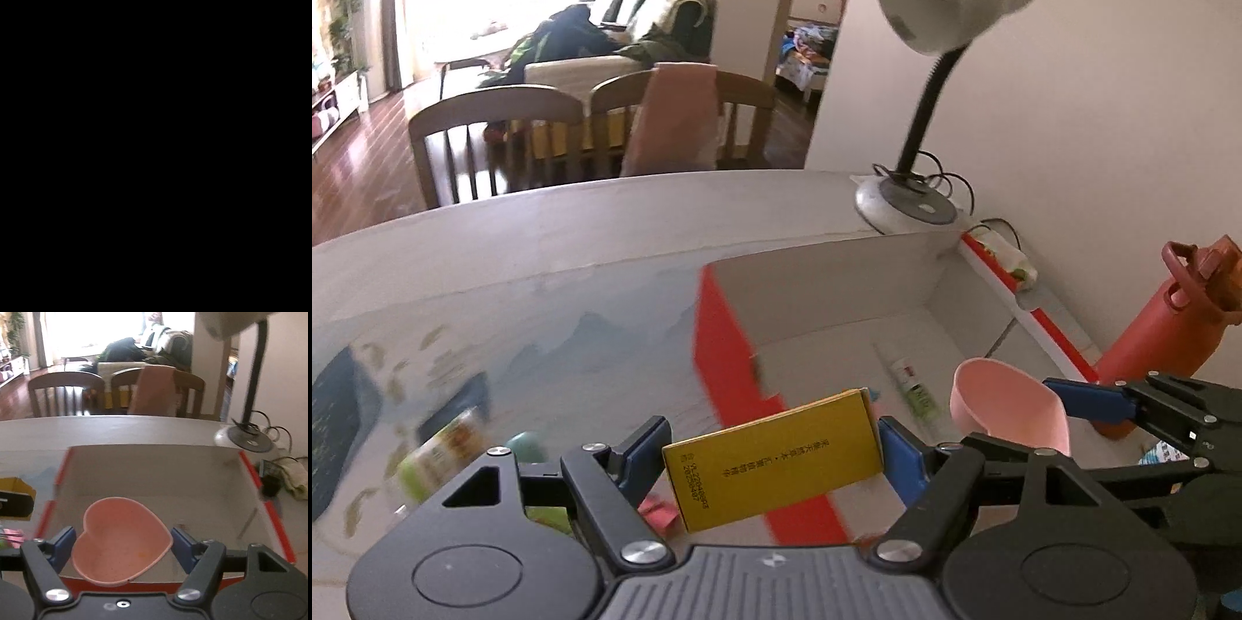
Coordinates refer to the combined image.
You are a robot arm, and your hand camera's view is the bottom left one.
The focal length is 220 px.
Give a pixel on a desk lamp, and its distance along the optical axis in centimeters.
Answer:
(245, 436), 52.4 centimeters

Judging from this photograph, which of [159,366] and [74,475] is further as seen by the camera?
[159,366]

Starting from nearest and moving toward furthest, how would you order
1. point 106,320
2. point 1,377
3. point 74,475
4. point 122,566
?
point 122,566, point 74,475, point 1,377, point 106,320

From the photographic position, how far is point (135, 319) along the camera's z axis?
368.8 cm

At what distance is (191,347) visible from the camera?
1764mm

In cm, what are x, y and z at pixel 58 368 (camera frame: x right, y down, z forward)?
(-177.6, -194.2, 378.9)

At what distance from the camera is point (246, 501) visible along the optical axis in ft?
1.016

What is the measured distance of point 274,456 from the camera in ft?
1.580

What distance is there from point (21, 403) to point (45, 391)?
236.8 centimetres

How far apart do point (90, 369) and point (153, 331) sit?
4.907 feet

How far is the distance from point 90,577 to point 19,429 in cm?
60.9

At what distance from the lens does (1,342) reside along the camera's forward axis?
277.3 cm

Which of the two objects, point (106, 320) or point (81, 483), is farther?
point (106, 320)

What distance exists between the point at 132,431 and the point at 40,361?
4467mm

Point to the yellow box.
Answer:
[8,485]

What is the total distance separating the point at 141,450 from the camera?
0.335m

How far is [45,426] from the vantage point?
584 millimetres

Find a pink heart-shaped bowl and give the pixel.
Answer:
[119, 540]

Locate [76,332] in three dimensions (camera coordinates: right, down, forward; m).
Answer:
(-1.441, -2.707, 3.731)

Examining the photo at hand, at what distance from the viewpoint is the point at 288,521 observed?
0.362m
